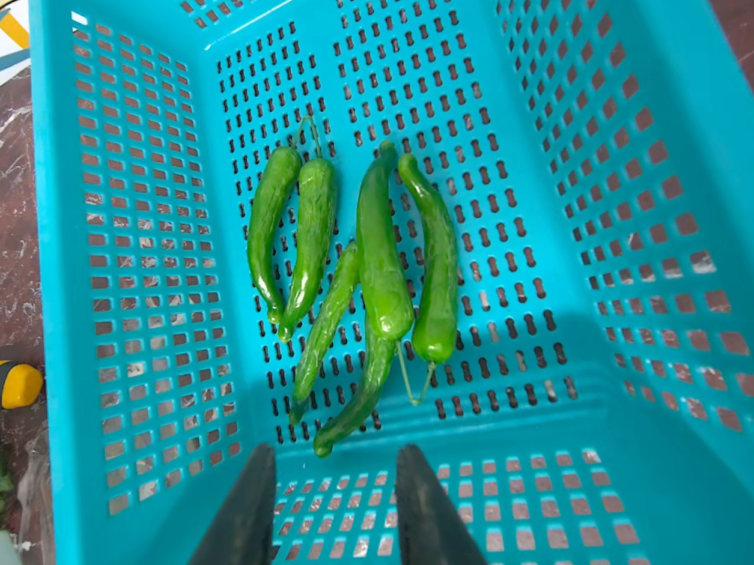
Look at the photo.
If the camera moved only as far as the pepper at (337, 299) is away, would it still fall short of the yellow-and-black tool handle? yes
With pixel x growing to the right, is the x of the yellow-and-black tool handle minus the x of the pepper at (337, 299) positive or negative? negative
Would sliding the pepper at (337, 299) a little leftward in the image bring it nearer to the yellow-and-black tool handle? yes
With depth measured from the camera, does `depth(the pepper at (337, 299)) > depth(the yellow-and-black tool handle)` hold? no
